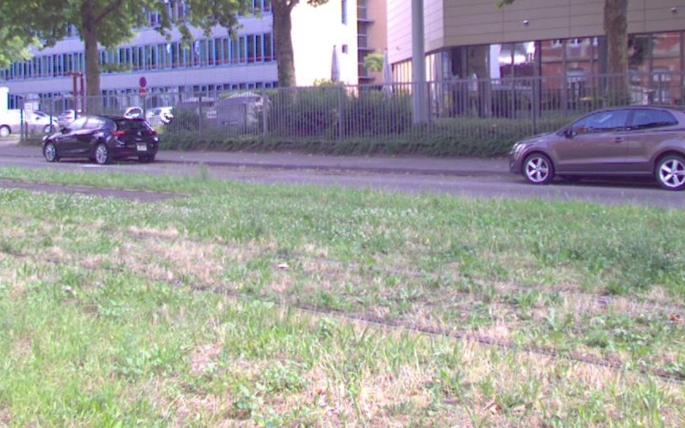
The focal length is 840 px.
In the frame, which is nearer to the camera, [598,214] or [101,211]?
[598,214]

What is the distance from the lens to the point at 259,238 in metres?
8.76

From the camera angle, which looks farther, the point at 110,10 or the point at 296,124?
the point at 110,10

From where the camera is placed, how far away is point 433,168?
65.0ft

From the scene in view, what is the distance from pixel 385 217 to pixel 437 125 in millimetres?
12993

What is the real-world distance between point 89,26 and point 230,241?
2770 centimetres

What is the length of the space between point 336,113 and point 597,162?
1129 centimetres

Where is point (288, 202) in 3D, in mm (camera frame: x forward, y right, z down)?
(12249, -793, -166)

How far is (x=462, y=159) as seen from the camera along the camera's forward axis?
854 inches

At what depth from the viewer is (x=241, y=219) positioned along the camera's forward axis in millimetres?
10450

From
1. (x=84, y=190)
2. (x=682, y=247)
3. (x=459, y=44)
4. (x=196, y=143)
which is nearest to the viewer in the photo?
(x=682, y=247)

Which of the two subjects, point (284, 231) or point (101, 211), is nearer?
point (284, 231)

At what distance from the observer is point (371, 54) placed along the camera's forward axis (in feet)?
209

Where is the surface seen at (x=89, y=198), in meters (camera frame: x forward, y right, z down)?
(13.39, -4.08, -0.25)

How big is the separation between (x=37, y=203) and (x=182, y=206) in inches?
88.4

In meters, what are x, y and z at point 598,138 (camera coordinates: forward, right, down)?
(15.02, 4.54, -1.34)

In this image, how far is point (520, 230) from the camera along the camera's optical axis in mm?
8670

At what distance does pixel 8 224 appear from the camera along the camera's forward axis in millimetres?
10539

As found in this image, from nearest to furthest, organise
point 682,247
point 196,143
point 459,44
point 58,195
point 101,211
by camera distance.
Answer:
point 682,247, point 101,211, point 58,195, point 196,143, point 459,44

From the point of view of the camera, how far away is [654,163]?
47.3ft

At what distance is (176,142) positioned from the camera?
28.7 metres

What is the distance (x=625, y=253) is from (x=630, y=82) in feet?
41.2

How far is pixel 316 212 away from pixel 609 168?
6.44m
